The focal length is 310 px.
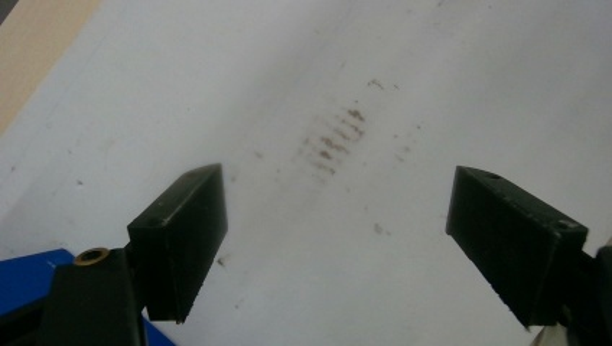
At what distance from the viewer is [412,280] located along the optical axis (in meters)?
0.273

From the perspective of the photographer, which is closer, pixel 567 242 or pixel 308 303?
pixel 567 242

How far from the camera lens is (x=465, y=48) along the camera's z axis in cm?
27.8

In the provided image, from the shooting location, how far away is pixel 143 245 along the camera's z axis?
0.069 m

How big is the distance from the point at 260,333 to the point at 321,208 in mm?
124

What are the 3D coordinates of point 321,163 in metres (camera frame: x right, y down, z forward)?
(0.013, -0.009, 0.281)

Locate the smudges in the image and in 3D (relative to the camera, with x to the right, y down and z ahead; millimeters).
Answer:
(335, 140), at (26, -29, 281)

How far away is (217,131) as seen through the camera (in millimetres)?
288

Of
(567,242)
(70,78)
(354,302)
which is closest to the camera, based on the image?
(567,242)

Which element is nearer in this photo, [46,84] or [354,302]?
[354,302]

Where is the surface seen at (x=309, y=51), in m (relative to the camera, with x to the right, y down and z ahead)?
(0.003, -0.112, 0.286)

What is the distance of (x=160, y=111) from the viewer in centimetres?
29.2

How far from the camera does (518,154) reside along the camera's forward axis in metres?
0.272

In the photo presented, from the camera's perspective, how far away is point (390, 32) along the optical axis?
0.927 ft

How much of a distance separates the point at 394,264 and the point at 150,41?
305 millimetres

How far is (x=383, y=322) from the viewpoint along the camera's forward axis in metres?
0.273

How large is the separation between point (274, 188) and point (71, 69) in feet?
0.747

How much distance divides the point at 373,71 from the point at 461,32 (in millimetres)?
86
